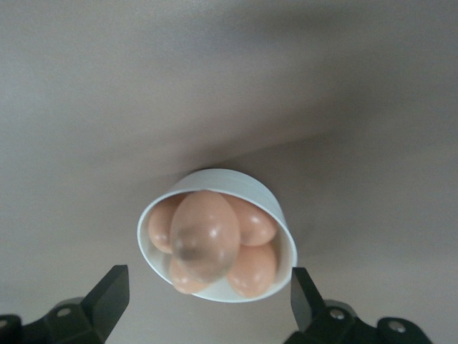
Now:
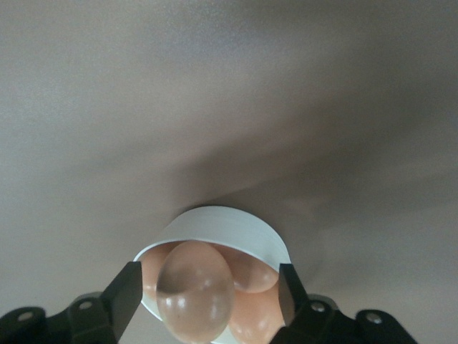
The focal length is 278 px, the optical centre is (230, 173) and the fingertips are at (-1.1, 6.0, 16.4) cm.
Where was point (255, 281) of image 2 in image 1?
[254, 235]
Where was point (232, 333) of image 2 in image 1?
[230, 283]
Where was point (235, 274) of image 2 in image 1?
[240, 223]
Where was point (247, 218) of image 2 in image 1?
[250, 179]
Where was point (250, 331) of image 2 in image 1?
[246, 282]
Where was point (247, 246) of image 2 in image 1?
[253, 197]
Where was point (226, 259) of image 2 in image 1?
[234, 209]
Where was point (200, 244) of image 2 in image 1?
[211, 193]
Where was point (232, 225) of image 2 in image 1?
[237, 182]
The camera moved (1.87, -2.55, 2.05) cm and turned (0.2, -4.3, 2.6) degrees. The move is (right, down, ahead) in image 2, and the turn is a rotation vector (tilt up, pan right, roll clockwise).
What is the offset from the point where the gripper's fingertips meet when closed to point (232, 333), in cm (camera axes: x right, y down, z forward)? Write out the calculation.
Match in image 1: (230, 283)
Lens distortion: small
Without the rotation = (230, 283) rotated by (-0.2, 4.3, -2.6) degrees = (256, 284)
Disparity in y = 284 − 333 = -49 px
Pixels from centre = 284 − 173 = 111 px
Depth = (focal length × move down − pixels from centre × move ahead) ÷ disparity = (278 × (-2.55) − 111 × 2.05) ÷ (-49) = (-708.9 − 227.55) ÷ (-49) = -936.45 ÷ (-49) = 19.1 cm
Right of the camera = (x − centre x) × depth ÷ focal length = (232 − 230) × 19.1 ÷ 278 = 0.1 cm
Down from the camera = (y − centre y) × depth ÷ focal length = (333 − 173) × 19.1 ÷ 278 = 11.0 cm
Offset = (right, down, depth) − fingertips = (0.1, 11.0, 19.1) − (-1.1, 6.0, 16.4) = (1.2, 5.0, 2.7) cm
Between the fingers? no
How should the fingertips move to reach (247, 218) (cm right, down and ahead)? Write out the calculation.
Match in image 1: (250, 179)
Lens distortion: small
Without the rotation = (250, 179) rotated by (-0.2, 4.3, -2.6) degrees = (271, 179)
Disparity in y = 179 − 218 = -39 px
Pixels from centre = 179 − 173 = 6 px
Depth = (focal length × move down − pixels from centre × move ahead) ÷ disparity = (278 × (-2.55) − 6 × 2.05) ÷ (-39) = (-708.9 − 12.3) ÷ (-39) = -721.2 ÷ (-39) = 18.5 cm
Right of the camera = (x − centre x) × depth ÷ focal length = (247 − 230) × 18.5 ÷ 278 = 1.1 cm
Down from the camera = (y − centre y) × depth ÷ focal length = (218 − 173) × 18.5 ÷ 278 = 3.0 cm
Offset = (right, down, depth) − fingertips = (1.1, 3.0, 18.5) − (-1.1, 6.0, 16.4) = (2.2, -3.0, 2.1) cm
Between the fingers? no
